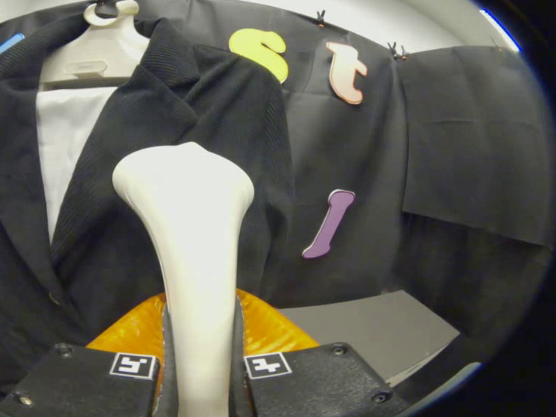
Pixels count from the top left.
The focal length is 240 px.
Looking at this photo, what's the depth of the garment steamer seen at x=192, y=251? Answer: Close to 11.5 centimetres.
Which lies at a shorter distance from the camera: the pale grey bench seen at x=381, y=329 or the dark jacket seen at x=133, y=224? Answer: Looks like the dark jacket.
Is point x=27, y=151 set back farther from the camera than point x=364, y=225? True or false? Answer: False.
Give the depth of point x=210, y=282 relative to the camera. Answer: Depth: 11.2 centimetres.
